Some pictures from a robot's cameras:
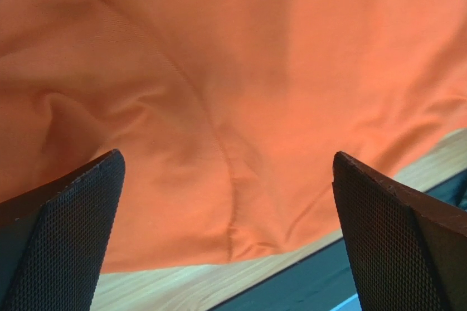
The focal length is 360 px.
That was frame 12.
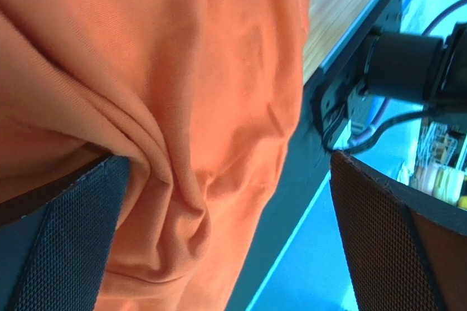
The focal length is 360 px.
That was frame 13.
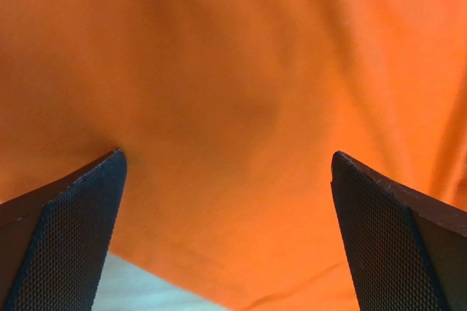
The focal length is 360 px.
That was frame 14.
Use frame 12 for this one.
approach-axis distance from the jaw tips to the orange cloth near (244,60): 2.0 inches.
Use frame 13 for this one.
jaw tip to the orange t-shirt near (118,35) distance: 2.6 inches.
